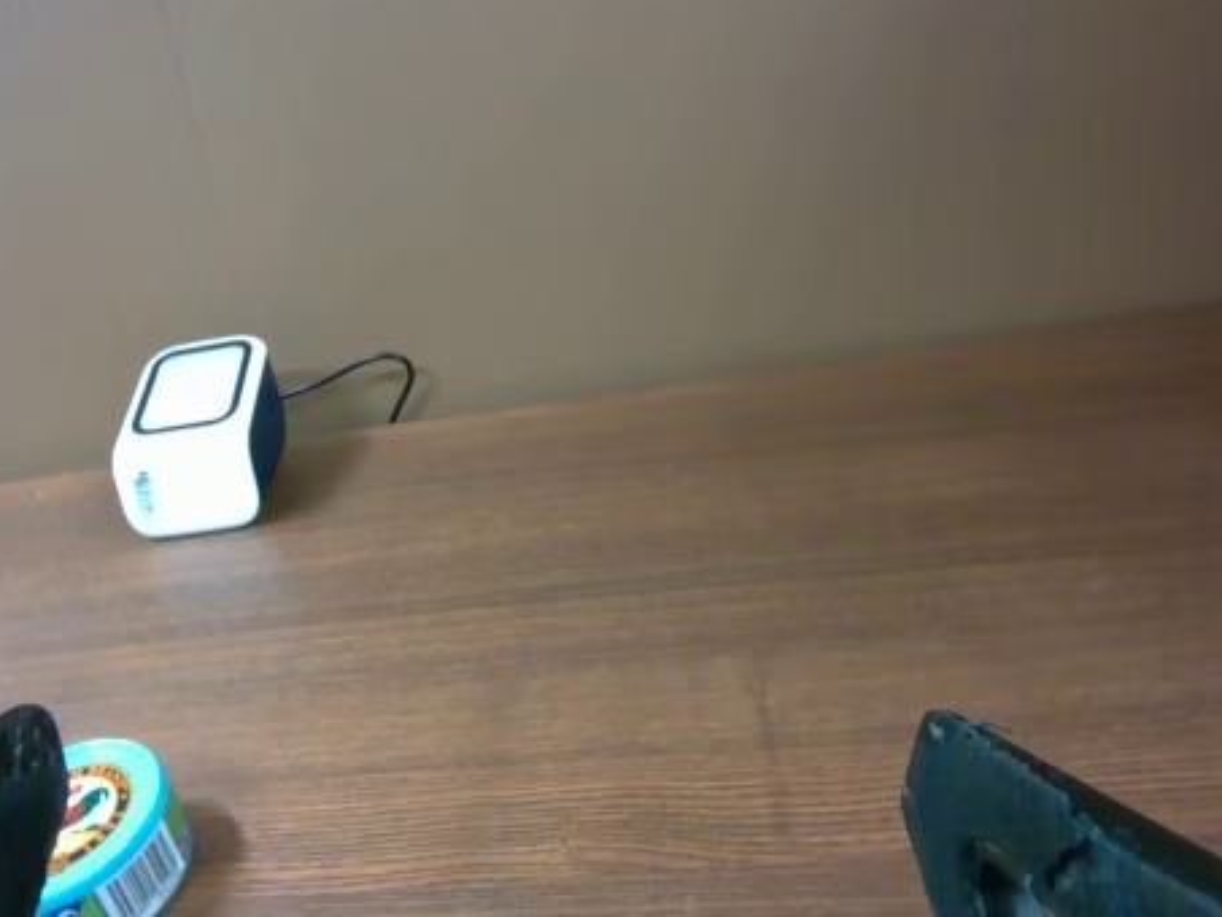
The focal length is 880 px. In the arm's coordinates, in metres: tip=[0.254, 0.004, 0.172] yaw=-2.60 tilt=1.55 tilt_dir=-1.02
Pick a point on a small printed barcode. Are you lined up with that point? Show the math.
Small printed barcode: at (149, 875)
Going straight down, the gripper lands: below the image
Offset right in the image: about -0.146 m
Offset up in the image: about 0.129 m
Image right, in the arm's axes = (cos(yaw), sin(yaw)) = (cos(-2.60), sin(-2.60)) = (-0.857, -0.516)
Image up, in the arm's axes = (-sin(yaw), cos(yaw)) = (0.516, -0.857)
Move = offset right * image right + offset up * image up = -0.146 * (-0.857, -0.516) + 0.129 * (0.516, -0.857) = (0.192, -0.035) m
New position = tip + move = (0.254, 0.004) + (0.192, -0.035) = (0.446, -0.031) m
Distance to move = sqrt(0.192^2 + (-0.035)^2) = 0.195 m
Lined up (within 0.02 m)? 0.195 >= 0.02, so no
